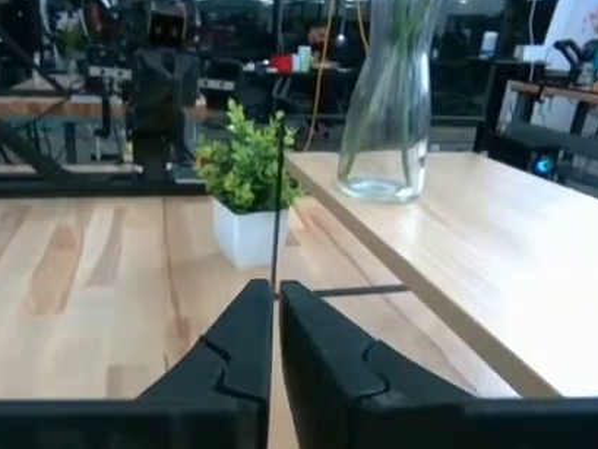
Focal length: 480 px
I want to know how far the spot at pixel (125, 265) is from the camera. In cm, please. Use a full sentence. The camera sees the spot at pixel (125, 265) at a depth of 49.9 cm.
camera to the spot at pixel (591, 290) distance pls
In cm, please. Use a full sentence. Measured from the camera, the spot at pixel (591, 290) is 22.8 cm away.
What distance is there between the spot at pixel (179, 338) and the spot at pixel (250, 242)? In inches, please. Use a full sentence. The actual distance between the spot at pixel (179, 338) and the spot at pixel (250, 242) is close to 5.8 in.
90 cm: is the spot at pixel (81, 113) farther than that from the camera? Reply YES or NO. YES.
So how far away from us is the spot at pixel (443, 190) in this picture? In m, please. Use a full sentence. Along the camera's viewing axis, the spot at pixel (443, 190) is 0.354 m out.
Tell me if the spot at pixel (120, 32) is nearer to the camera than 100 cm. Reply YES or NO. YES.
